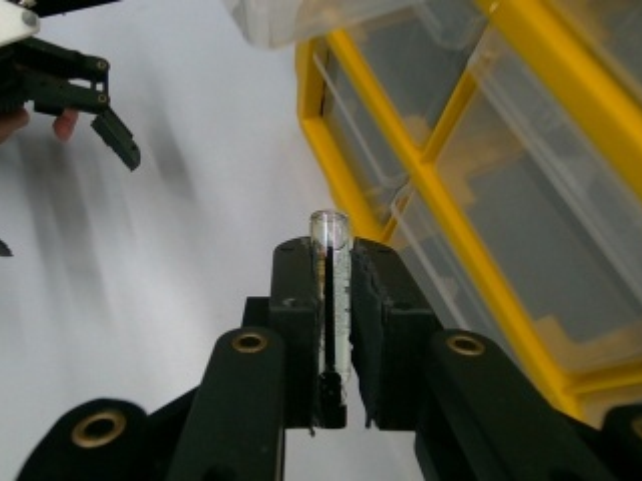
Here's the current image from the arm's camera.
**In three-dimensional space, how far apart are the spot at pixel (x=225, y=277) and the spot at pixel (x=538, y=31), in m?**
0.244 m

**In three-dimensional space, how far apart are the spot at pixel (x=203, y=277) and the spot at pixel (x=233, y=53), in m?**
0.227 m

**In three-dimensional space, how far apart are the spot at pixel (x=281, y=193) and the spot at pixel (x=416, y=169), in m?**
0.146 m

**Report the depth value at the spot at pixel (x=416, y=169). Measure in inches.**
9.0 in

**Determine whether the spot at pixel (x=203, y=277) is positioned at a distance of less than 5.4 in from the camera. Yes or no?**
No

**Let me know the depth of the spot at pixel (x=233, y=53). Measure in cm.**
41.1 cm

